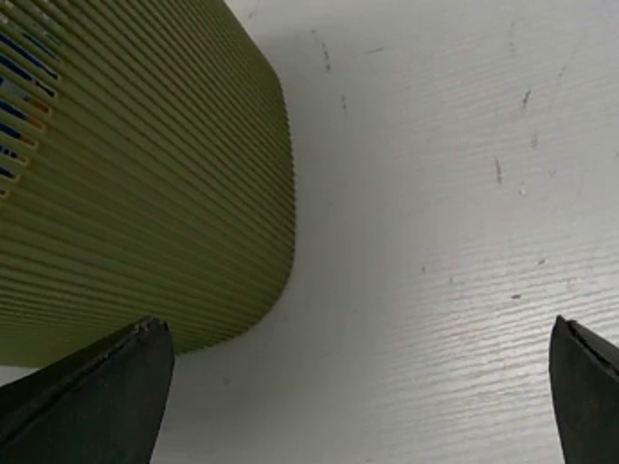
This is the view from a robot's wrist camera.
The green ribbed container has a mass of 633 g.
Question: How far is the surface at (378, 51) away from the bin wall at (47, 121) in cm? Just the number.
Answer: 24.3

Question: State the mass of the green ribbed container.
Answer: 633 g

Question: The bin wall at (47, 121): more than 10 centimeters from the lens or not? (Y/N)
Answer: Y

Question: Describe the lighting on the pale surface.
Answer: Soft and uneven, brighter at the right

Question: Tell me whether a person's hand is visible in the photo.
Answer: No, there is no hand in view.

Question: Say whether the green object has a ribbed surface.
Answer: Yes, the green object is covered in ribs.

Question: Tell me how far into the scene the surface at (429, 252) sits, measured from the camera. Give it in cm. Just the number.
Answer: 37.0

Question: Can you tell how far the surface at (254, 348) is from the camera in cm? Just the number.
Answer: 39.5

